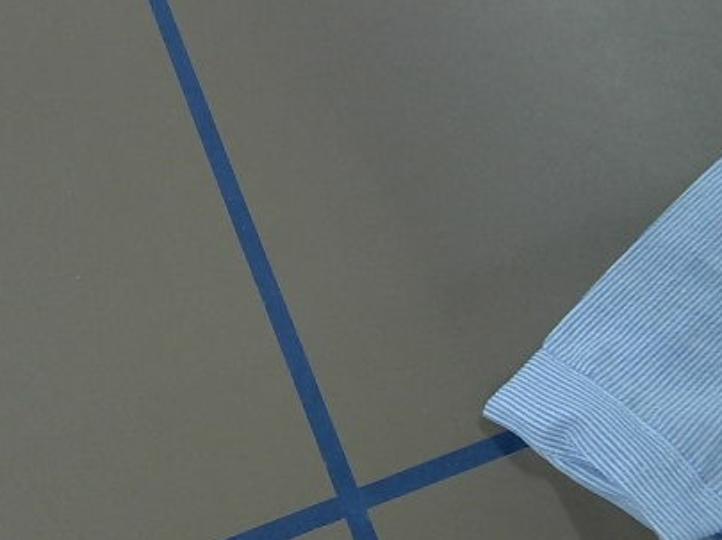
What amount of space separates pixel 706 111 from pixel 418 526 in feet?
0.86

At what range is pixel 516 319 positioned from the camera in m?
0.40

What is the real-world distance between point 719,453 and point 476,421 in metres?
0.10

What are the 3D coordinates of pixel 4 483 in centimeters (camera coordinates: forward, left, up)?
(36.5, 16.3, -9.8)

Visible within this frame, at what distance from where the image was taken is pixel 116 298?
40.3cm

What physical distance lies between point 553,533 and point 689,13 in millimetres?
295

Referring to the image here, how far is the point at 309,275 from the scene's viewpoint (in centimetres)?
40.8

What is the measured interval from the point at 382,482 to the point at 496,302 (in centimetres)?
10.3

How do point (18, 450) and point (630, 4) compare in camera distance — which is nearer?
point (18, 450)

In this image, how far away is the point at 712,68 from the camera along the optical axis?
0.46 metres

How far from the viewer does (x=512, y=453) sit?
374mm

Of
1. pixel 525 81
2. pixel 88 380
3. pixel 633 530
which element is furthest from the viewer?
pixel 525 81

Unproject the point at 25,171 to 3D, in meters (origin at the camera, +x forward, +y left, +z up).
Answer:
(0.432, 0.178, 0.052)

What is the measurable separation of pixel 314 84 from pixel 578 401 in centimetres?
21.7

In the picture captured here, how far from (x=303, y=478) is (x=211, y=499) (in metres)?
0.04

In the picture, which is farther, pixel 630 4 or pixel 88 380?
pixel 630 4

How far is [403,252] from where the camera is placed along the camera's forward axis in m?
0.41

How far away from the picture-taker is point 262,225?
0.42 m

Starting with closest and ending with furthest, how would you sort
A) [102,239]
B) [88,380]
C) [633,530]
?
[633,530] < [88,380] < [102,239]

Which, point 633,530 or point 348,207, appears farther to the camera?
point 348,207

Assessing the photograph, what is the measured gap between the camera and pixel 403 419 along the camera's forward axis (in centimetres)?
37.9

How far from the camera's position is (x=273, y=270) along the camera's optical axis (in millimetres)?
410

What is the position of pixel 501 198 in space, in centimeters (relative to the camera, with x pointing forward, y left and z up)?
(42.6, -7.1, 3.6)
